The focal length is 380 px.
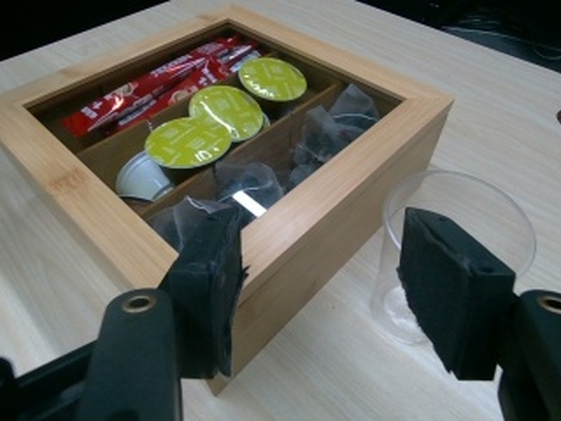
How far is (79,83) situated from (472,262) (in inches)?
11.27

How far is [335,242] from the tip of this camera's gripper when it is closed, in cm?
12.4

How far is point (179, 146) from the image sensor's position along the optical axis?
0.765ft

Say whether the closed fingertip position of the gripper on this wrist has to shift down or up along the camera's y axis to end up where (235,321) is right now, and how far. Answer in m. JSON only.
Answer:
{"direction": "down", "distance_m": 0.046}

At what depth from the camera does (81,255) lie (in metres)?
0.281

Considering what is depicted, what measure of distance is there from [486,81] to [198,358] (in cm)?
47.0

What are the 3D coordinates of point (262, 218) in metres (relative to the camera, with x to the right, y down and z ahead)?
(-0.009, 0.004, 0.190)

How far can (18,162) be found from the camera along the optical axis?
0.224 m

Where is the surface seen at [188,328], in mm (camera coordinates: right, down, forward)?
(-17, 22, 72)

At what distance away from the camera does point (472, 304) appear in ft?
0.230

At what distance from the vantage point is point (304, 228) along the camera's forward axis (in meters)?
0.186

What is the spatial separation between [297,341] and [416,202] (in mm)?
112

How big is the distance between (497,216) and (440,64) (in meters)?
0.322

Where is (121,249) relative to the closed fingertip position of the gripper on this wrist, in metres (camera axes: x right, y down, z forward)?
(-0.085, 0.012, 0.066)

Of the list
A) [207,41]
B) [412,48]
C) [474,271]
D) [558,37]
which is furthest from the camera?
[558,37]

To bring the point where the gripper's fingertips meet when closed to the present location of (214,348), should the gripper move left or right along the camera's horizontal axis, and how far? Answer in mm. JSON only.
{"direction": "left", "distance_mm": 24}

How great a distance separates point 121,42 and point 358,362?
0.471 m

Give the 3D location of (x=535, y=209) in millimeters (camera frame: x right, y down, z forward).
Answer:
(210, -1, 307)

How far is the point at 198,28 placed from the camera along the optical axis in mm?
323

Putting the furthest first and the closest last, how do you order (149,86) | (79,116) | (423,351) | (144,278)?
(149,86) → (79,116) → (423,351) → (144,278)

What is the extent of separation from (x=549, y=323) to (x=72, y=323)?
26.4 centimetres

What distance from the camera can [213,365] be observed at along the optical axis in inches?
2.93

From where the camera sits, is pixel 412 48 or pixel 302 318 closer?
pixel 302 318

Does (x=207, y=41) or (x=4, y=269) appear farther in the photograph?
(x=207, y=41)

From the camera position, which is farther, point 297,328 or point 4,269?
point 4,269

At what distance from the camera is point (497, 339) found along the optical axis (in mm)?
72

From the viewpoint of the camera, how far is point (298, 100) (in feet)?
0.979
